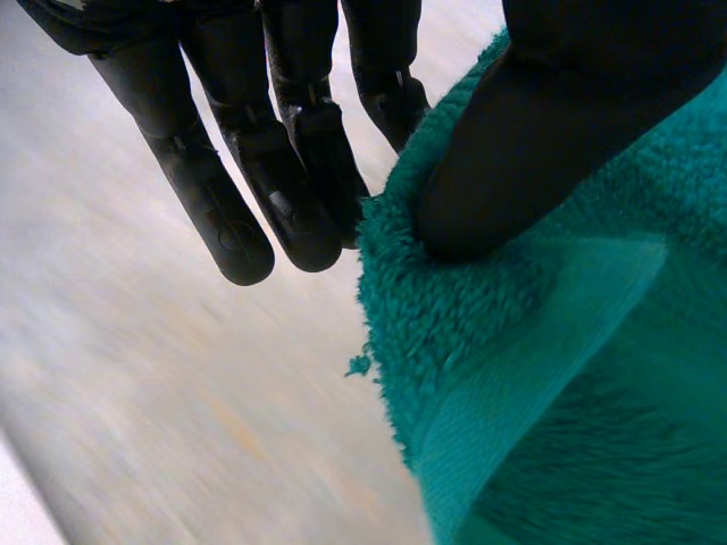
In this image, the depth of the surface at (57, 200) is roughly 74.3 centimeters.
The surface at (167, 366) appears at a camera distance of 58.2 centimeters.
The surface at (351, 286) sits 57.0 centimeters from the camera.
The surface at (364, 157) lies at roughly 64.5 centimeters from the camera.
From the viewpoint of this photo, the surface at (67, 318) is 64.6 centimeters away.
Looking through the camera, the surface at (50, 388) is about 60.5 centimeters away.
